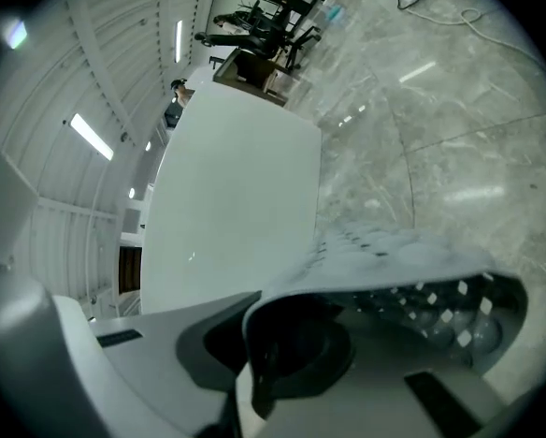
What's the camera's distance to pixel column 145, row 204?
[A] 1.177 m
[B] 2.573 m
B
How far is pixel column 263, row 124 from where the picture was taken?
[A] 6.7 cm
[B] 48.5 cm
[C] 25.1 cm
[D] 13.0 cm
B
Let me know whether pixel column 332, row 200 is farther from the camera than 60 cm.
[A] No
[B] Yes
A
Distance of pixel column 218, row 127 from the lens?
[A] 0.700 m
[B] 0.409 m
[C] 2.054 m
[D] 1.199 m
B
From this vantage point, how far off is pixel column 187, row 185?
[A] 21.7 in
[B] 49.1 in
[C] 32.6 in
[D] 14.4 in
D
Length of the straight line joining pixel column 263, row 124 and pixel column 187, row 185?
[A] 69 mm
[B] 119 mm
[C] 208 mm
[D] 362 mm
D
